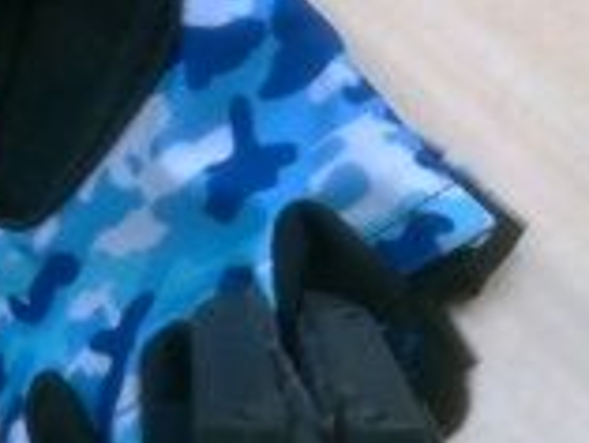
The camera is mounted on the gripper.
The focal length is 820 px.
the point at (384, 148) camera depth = 128 mm
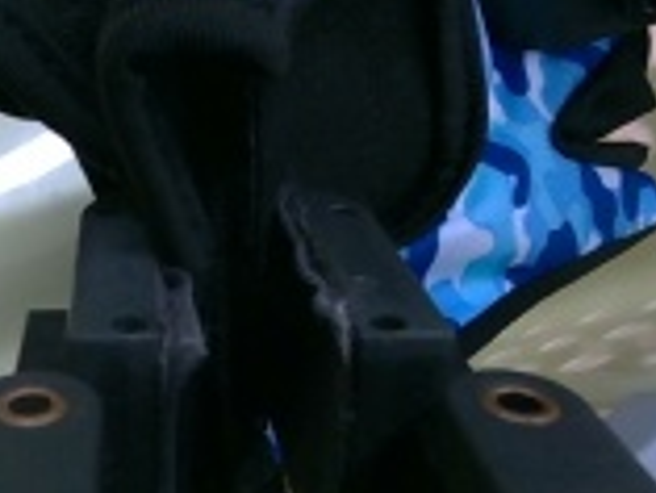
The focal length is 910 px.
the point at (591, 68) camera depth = 159 mm
